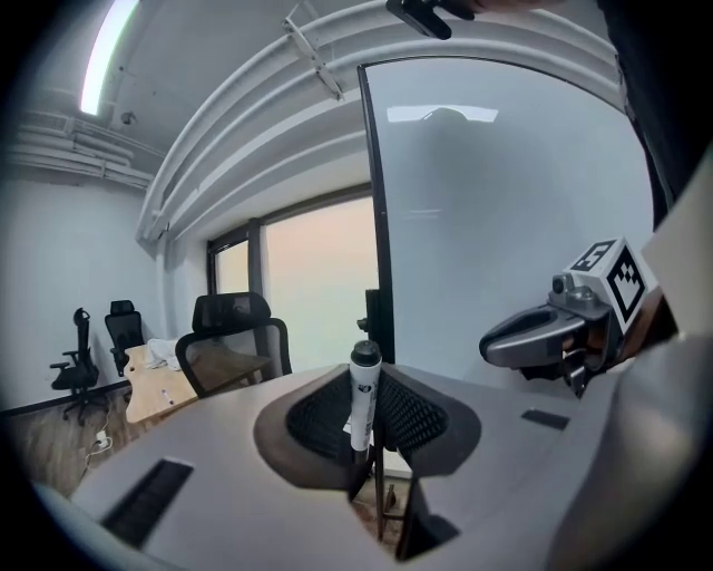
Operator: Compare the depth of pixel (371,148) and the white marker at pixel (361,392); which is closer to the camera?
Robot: the white marker at pixel (361,392)
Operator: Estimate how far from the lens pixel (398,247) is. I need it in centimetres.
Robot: 24.7 centimetres
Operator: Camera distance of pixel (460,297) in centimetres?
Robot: 22.5 centimetres
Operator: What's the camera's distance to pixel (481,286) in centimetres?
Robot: 21.6 centimetres
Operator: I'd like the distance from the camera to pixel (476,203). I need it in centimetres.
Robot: 21.3 centimetres
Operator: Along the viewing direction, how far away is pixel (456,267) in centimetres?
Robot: 22.6 centimetres
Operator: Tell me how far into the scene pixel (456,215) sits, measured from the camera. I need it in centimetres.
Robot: 22.2 centimetres
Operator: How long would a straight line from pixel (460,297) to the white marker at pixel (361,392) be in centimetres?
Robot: 20.5 centimetres
